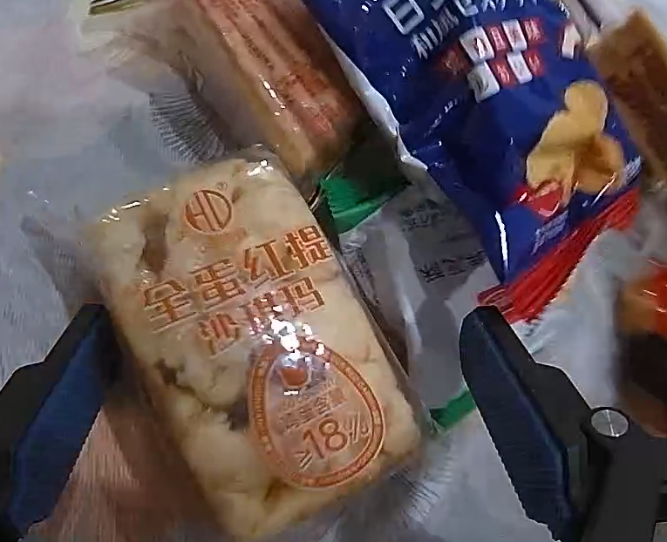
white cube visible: no
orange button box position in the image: not in view
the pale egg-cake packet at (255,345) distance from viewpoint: 0.097 metres
